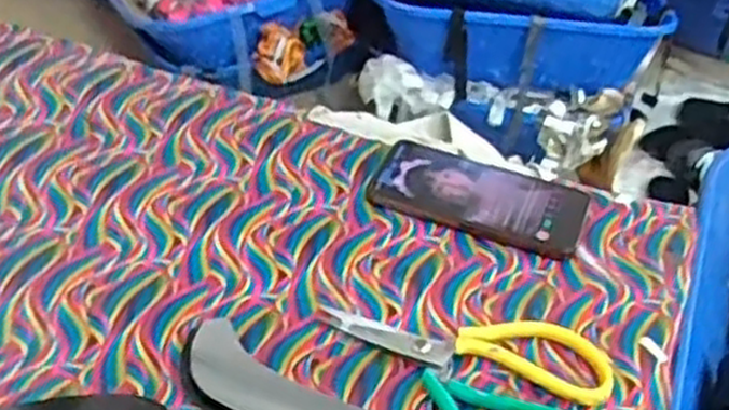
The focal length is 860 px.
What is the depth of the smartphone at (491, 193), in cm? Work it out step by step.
Edge pixels: (376, 172), (583, 231)
True size across the line of sight: about 16.3 cm
Apparent size = sqrt((583 - 376)^2 + (231 - 172)^2) = 215 px
Distance from the camera = focal length * true size / apparent size = 860 * 16.3 / 215 = 65.2 cm
